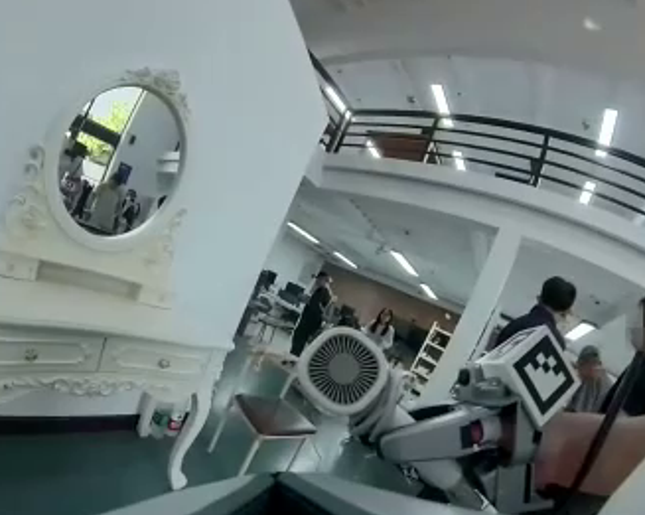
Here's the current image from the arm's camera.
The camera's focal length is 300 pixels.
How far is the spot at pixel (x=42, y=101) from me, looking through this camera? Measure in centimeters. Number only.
70.0

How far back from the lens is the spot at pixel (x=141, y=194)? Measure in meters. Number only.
1.097

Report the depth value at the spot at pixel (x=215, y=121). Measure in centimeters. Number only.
123.5

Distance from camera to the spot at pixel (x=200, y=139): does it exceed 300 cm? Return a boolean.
false

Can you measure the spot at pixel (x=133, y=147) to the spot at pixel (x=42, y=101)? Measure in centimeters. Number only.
37.5

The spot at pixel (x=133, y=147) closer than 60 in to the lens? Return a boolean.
true

